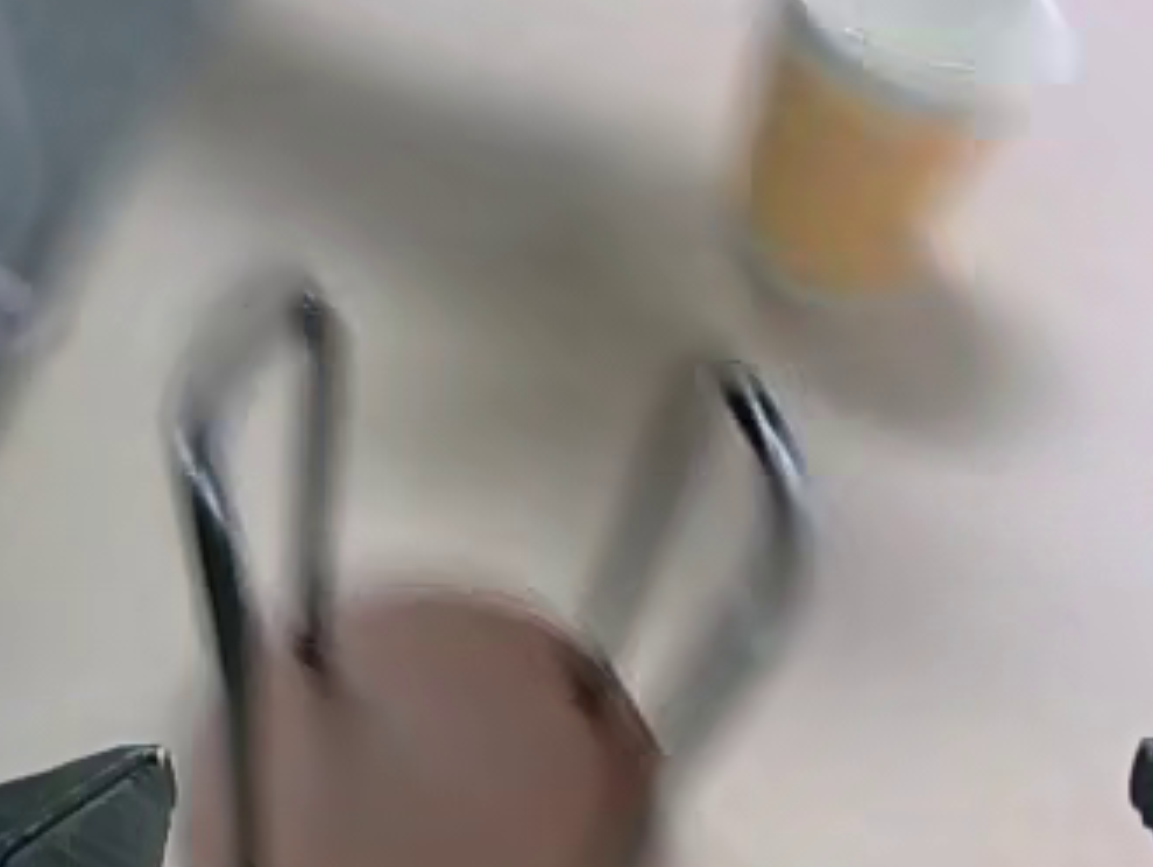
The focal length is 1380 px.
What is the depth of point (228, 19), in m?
0.426
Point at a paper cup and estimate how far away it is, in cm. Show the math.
Pixel: (920, 33)
Opposite edges: (764, 85), (1009, 123)
Size in pixels = √((1009 − 764)² + (123 − 85)²) = 248 px
Physical size ≈ 6.3 cm
Distance = focal length × physical size / size in pixels = 1380 × 6.3 / 248 = 35.1 cm
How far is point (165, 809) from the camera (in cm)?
10.2
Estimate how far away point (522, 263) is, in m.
0.392
